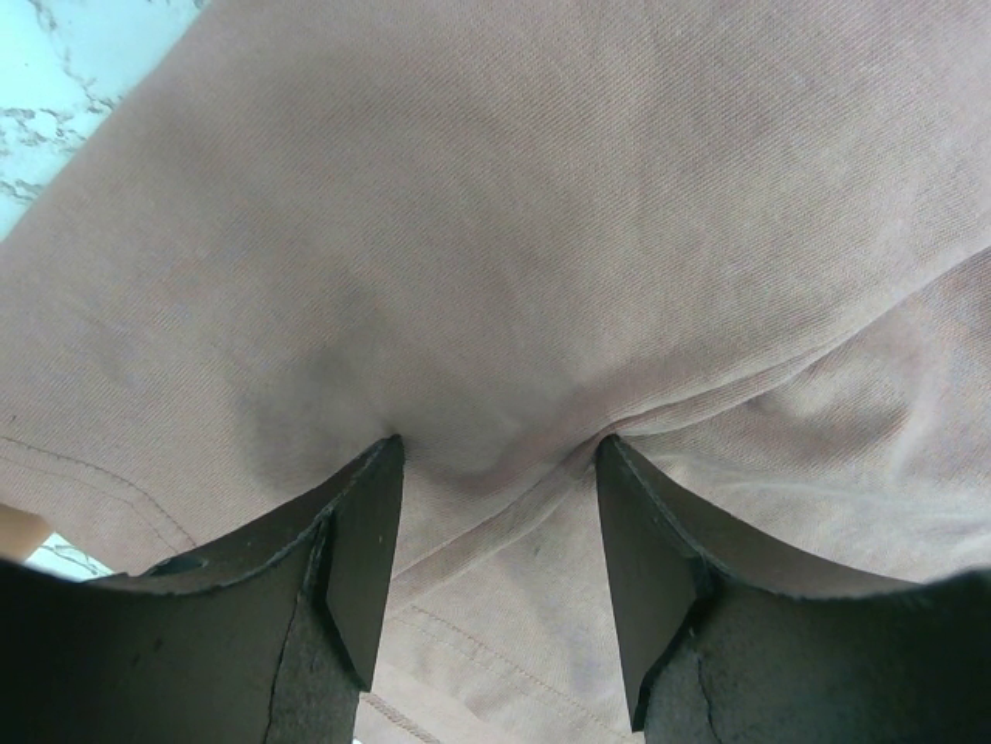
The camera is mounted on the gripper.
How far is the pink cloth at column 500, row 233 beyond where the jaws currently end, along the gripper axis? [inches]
0.8 in more.

